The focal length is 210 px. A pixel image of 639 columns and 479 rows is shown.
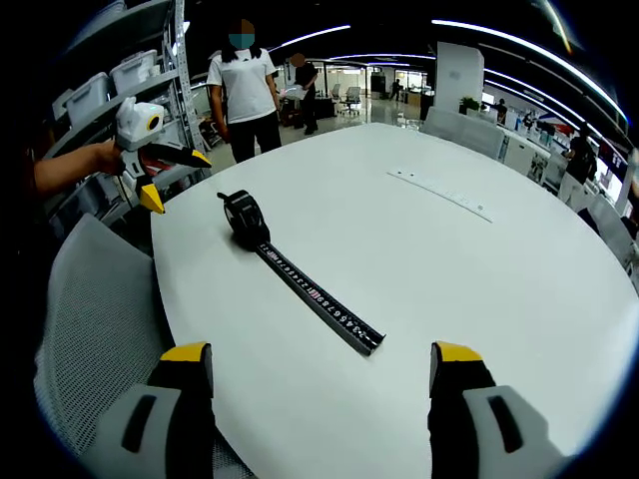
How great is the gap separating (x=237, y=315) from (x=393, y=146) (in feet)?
2.50

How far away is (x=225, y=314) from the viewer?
254 millimetres

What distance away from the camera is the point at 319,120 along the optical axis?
4.32 m

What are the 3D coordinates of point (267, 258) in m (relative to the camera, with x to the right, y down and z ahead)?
(-0.087, 0.020, 0.316)

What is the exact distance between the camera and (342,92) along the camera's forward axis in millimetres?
4853

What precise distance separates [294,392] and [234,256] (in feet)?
0.77

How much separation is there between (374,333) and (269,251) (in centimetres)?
20.0

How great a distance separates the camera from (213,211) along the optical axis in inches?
17.55

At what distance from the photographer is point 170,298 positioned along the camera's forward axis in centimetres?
27.2

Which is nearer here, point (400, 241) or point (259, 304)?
point (259, 304)

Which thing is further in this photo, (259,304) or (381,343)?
(259,304)

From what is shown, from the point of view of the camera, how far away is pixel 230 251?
0.34 meters

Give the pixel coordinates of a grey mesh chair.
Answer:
(96,329)

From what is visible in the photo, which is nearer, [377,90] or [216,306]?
[216,306]

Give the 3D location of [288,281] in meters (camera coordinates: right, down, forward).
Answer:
(-0.049, 0.049, 0.286)

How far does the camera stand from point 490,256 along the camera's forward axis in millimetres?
296

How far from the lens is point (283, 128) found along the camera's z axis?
4071mm

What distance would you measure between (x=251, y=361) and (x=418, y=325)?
0.21m
